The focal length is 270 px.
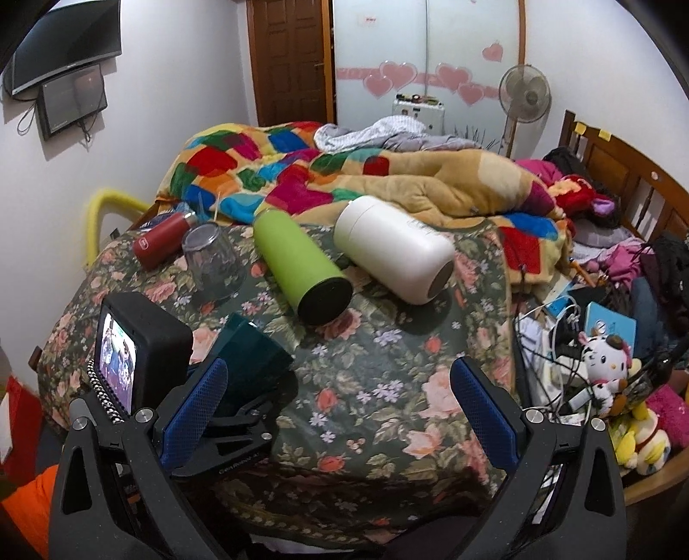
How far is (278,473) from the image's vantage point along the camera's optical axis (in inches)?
7.73

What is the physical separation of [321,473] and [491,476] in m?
0.169

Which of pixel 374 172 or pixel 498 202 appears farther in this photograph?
pixel 374 172

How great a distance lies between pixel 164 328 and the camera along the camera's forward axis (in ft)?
0.359

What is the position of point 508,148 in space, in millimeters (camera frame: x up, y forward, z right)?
(1025, 1501, 1302)

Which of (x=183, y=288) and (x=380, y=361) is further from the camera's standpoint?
(x=183, y=288)

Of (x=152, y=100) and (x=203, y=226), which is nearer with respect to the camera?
(x=203, y=226)

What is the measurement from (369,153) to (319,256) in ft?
1.995

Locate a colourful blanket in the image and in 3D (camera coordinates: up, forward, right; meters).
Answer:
(345, 172), at (0.327, 0.731, 0.027)

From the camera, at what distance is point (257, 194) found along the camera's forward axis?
72.0cm

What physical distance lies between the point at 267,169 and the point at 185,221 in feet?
1.677

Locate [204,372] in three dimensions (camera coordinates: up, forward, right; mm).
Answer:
(-37, 99, -56)

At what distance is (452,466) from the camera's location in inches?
6.88

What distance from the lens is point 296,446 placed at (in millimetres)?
199

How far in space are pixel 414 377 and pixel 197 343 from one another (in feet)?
0.780

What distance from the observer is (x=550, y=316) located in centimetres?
48.3

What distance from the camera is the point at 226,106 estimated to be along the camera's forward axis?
6.178ft

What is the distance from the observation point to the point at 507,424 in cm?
6.8

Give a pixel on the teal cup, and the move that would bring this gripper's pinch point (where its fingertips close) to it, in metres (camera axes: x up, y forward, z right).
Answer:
(254,353), offset (-0.019, 0.073, -0.066)
